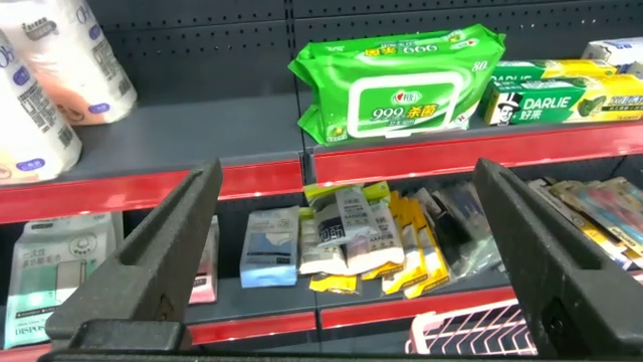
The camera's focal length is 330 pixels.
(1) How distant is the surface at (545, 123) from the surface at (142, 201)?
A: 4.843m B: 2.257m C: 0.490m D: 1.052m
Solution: C
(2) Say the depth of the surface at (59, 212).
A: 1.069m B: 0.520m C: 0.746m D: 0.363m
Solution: D
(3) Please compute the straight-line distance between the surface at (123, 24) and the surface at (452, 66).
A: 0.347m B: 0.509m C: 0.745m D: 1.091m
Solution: B
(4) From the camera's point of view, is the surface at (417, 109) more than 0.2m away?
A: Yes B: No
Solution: A
